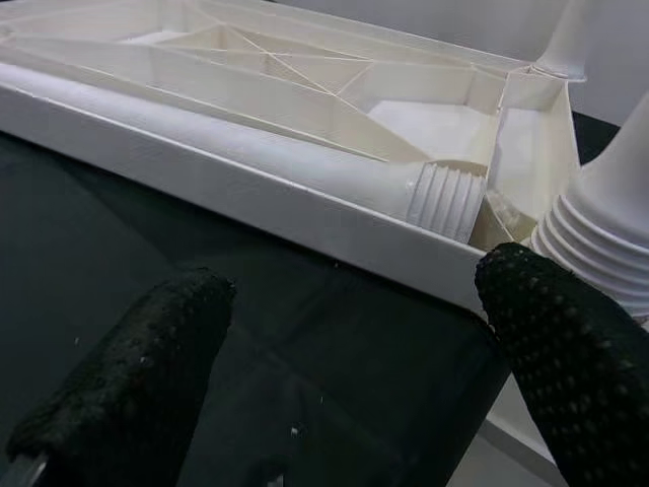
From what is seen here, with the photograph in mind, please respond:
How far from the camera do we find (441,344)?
18.1cm

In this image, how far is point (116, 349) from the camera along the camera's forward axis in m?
0.062

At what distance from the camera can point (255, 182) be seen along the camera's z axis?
0.207 m

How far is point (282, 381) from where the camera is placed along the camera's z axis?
15.7cm

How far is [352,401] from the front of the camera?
0.156 meters

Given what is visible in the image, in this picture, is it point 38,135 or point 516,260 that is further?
point 38,135

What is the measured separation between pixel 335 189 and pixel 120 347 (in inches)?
5.97

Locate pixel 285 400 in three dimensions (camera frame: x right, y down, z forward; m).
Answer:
(-0.015, 0.057, 0.152)

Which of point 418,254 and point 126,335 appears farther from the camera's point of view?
point 418,254

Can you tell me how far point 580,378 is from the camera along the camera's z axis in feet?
0.212

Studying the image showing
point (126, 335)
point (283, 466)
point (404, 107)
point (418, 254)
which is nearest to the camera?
point (126, 335)

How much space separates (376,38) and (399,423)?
0.401 m

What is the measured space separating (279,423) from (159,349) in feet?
0.308

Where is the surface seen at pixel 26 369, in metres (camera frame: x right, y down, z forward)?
(-0.108, 0.045, 0.149)

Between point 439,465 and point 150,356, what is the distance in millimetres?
118

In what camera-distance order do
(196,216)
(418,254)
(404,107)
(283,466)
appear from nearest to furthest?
(283,466)
(418,254)
(196,216)
(404,107)

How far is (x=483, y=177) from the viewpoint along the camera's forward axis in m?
0.207

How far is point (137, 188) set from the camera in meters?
0.243

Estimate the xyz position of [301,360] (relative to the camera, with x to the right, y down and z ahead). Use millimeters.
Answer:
(-10, 47, 167)

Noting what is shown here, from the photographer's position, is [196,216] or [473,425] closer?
[473,425]

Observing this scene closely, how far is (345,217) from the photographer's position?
0.196m

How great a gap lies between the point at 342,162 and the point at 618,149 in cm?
11.6
